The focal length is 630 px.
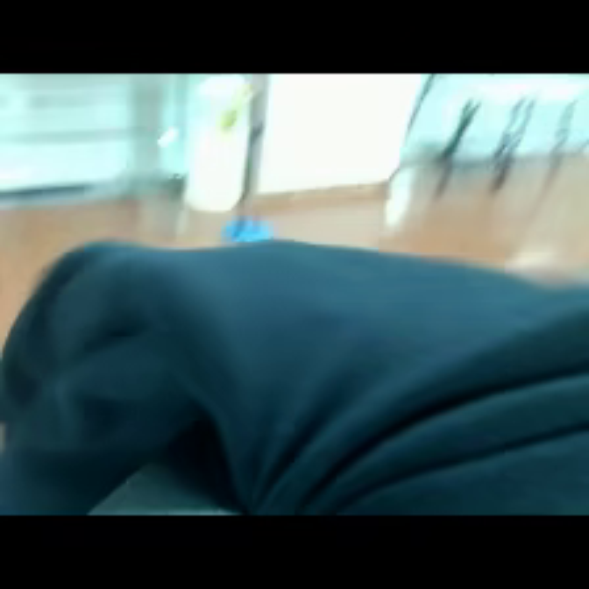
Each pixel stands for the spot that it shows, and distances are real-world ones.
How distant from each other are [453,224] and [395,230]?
6.80 inches

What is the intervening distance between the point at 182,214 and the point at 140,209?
0.313ft

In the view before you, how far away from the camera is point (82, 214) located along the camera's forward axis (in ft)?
4.516

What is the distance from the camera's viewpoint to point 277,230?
142.7 cm

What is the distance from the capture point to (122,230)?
4.414ft

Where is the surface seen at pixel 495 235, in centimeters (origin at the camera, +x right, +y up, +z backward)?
(54.7, 17.2, -156.2)

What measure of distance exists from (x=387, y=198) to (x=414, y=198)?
0.077m

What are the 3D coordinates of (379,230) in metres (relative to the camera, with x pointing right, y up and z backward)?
(0.249, 0.176, -1.492)

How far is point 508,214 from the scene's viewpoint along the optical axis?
166.9 centimetres

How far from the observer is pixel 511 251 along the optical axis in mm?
1508

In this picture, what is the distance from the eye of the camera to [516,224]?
5.323ft

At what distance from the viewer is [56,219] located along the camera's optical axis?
1349mm

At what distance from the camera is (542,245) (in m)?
1.548

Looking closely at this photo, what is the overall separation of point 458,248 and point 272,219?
442mm

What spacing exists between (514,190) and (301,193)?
0.651 metres

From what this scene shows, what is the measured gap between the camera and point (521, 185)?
1.831 metres

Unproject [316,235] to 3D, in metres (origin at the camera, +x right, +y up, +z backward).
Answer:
(0.096, 0.157, -1.432)

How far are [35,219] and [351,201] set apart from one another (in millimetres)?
748
